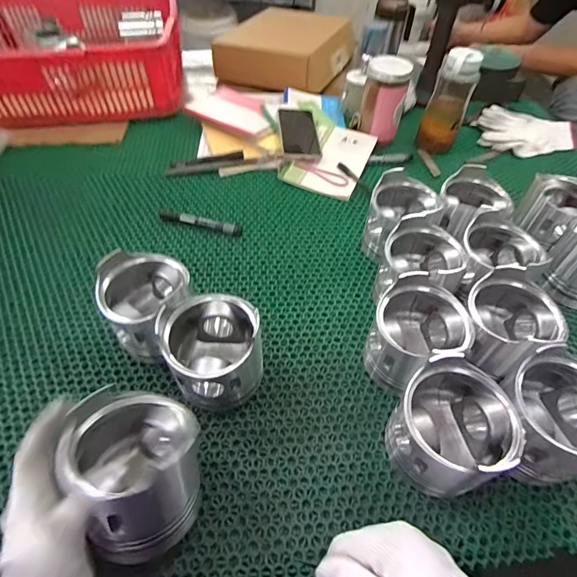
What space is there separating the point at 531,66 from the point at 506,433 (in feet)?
3.675

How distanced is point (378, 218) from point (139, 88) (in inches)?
23.74

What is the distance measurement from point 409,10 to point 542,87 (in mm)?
532

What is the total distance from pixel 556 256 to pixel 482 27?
101.2 cm

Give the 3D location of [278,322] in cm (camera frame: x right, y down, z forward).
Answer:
(-1.4, 4.6, 51.1)

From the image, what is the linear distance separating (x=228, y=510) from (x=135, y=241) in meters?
0.423

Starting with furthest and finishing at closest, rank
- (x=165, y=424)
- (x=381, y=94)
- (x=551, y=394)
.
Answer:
(x=381, y=94) → (x=551, y=394) → (x=165, y=424)

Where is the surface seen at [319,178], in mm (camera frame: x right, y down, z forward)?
(59, -207, 703)

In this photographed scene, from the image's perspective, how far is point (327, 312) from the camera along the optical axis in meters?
0.522

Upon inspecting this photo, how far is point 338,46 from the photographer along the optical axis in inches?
38.21

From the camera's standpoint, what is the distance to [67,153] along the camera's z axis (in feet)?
2.500

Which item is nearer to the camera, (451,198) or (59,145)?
(451,198)

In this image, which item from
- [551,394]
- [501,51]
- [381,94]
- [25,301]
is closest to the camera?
[551,394]

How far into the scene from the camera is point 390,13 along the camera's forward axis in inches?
39.52

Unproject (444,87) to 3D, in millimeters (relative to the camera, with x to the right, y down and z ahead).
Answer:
(295, -381, 708)

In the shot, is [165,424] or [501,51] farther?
[501,51]

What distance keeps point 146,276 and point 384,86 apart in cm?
56.6

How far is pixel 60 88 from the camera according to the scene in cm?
76.9

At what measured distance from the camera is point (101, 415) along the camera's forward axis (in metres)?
0.328

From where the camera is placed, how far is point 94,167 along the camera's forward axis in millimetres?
729

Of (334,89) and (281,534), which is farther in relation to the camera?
(334,89)

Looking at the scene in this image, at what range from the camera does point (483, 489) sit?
38.2 centimetres

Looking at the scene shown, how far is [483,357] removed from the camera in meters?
0.436
